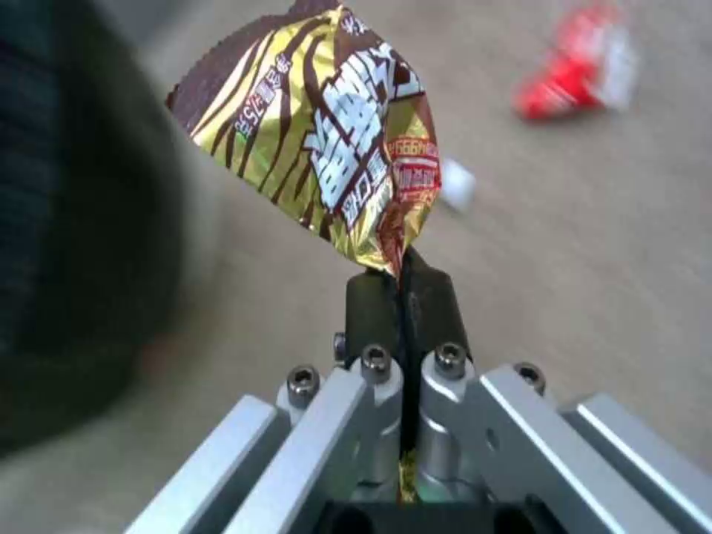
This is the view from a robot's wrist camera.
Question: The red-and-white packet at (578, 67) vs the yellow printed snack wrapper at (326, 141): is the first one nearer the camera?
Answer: no

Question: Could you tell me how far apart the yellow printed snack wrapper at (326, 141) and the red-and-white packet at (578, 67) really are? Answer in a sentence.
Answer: Measured point to point, the yellow printed snack wrapper at (326, 141) and the red-and-white packet at (578, 67) are 0.393 m apart.

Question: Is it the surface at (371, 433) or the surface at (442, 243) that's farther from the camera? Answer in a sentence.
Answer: Of the surface at (371, 433) and the surface at (442, 243), the camera is farther from the surface at (442, 243).

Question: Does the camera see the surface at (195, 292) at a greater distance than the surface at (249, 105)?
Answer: yes

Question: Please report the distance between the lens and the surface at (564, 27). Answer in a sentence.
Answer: The surface at (564, 27) is at a depth of 0.469 m.

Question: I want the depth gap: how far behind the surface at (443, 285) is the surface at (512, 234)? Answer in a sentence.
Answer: Relative to the surface at (443, 285), the surface at (512, 234) is further back by 0.241 m.

